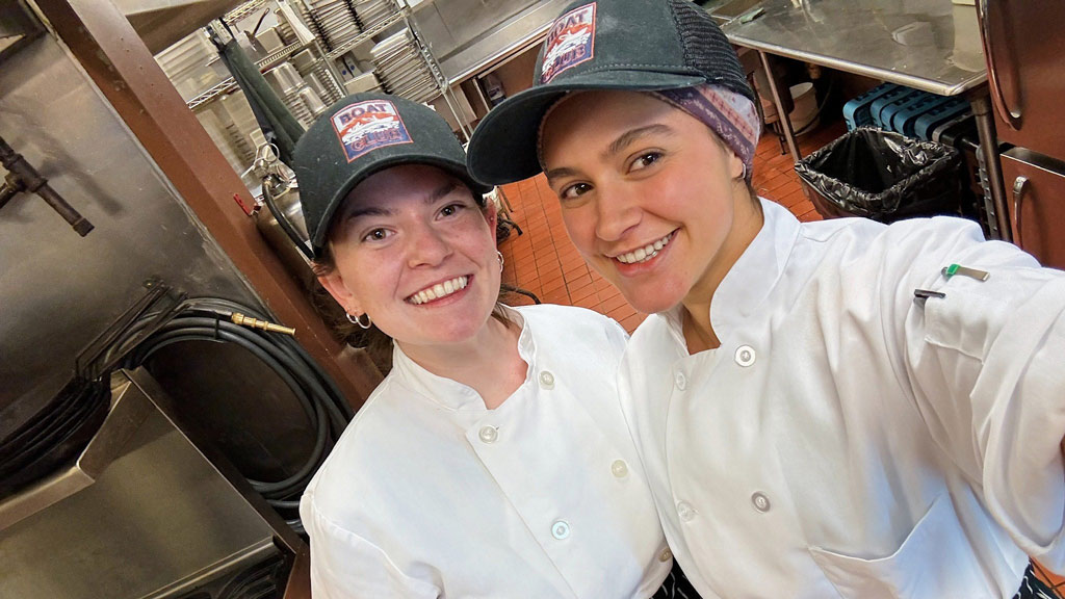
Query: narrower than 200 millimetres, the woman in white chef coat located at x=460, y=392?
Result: No.
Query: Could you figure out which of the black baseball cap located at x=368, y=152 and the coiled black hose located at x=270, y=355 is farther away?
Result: The coiled black hose.
